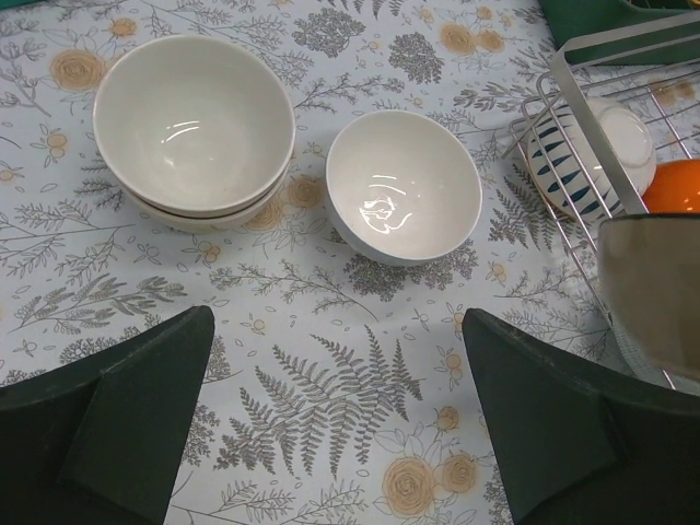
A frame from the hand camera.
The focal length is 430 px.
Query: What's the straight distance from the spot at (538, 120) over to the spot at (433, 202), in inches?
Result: 4.4 in
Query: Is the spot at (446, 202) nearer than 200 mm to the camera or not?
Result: nope
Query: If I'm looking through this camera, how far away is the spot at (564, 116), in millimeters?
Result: 357 mm
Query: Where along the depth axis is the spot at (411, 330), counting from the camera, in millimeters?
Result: 342 mm
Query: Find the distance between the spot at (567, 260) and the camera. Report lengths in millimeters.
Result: 397 mm
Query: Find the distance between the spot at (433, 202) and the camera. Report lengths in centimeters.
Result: 34.3 cm
